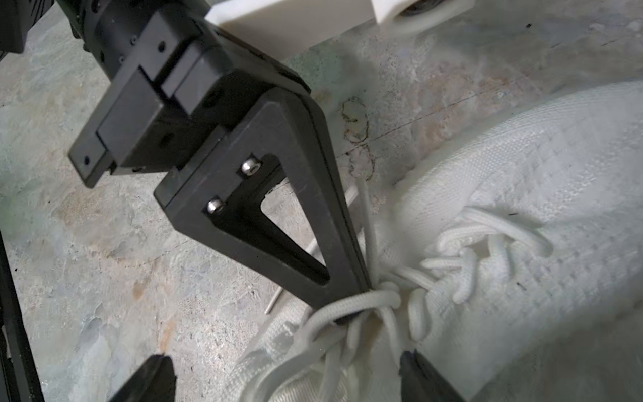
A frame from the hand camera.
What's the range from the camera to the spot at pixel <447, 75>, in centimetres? about 22.1 centimetres
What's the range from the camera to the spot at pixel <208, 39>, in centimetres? about 9.7 centimetres
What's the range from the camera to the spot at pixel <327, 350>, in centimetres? about 12.9 centimetres
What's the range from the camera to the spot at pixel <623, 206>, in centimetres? about 14.7 centimetres
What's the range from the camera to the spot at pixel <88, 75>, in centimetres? about 33.7 centimetres
